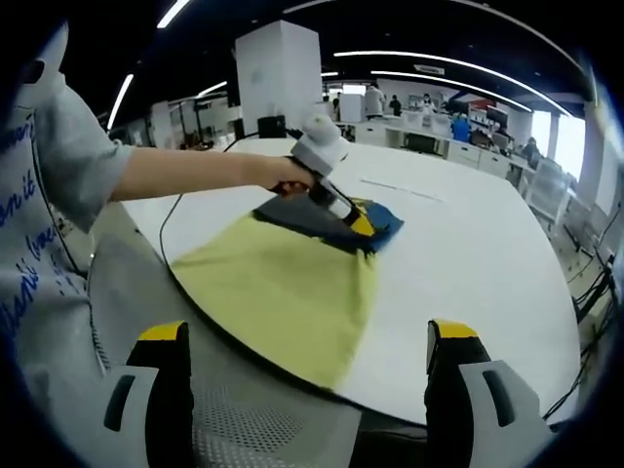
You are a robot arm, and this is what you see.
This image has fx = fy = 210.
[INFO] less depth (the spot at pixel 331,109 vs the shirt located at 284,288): the shirt located at 284,288
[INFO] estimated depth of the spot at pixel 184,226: 49.1 centimeters
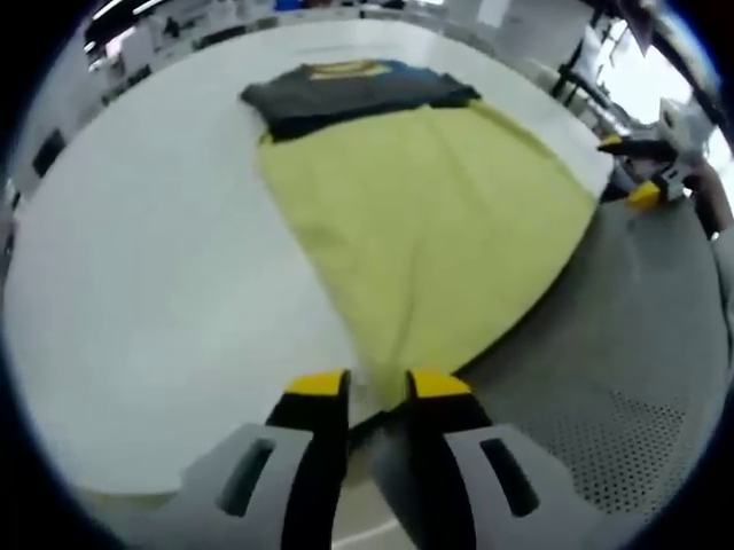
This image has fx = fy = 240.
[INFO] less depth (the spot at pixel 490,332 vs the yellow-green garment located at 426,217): the spot at pixel 490,332
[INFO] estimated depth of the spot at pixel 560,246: 18.2 centimeters
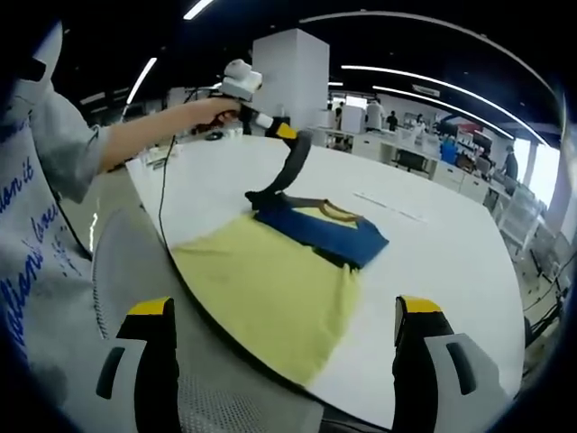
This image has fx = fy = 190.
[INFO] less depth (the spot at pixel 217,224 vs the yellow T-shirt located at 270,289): the yellow T-shirt located at 270,289
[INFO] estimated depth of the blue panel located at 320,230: 45.3 centimeters
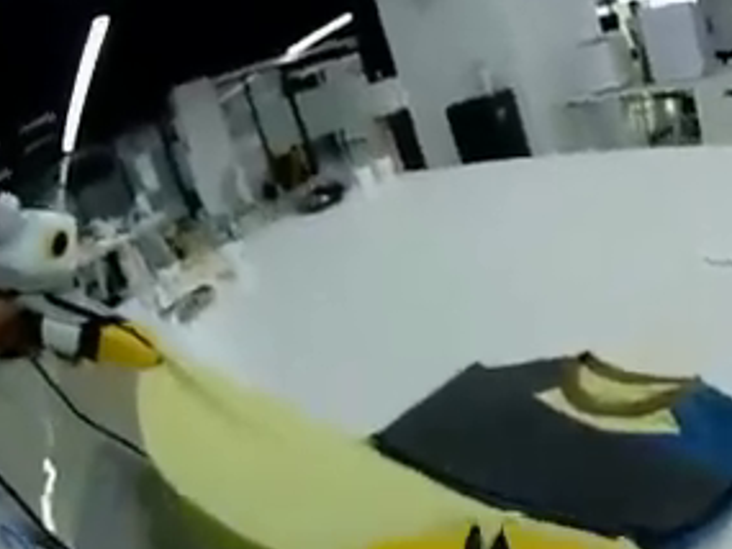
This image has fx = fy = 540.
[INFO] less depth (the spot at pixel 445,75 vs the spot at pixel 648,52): the spot at pixel 648,52
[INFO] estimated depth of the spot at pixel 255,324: 100.3 centimeters
